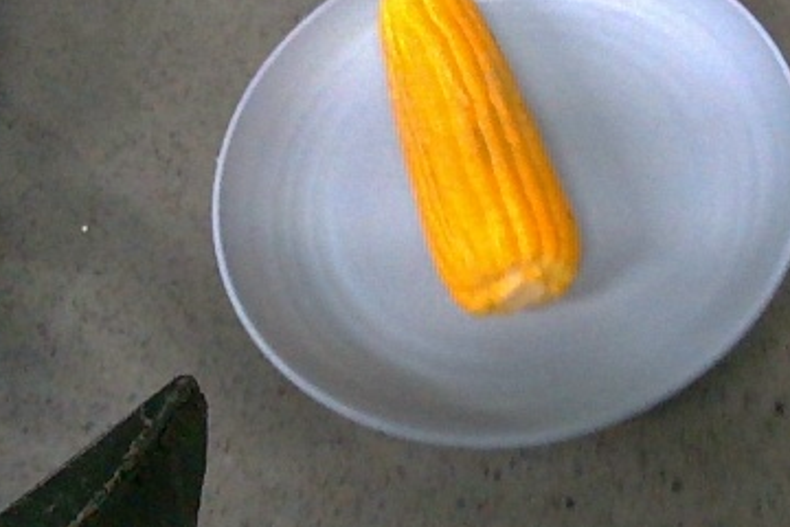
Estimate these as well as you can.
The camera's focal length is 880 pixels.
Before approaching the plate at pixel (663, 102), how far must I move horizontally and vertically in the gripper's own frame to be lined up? Shift 6.1 cm right and 7.3 cm down.
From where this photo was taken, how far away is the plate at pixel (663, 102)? That's 35.4 cm.
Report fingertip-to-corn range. Looks like 19.5 cm.
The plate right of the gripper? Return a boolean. true
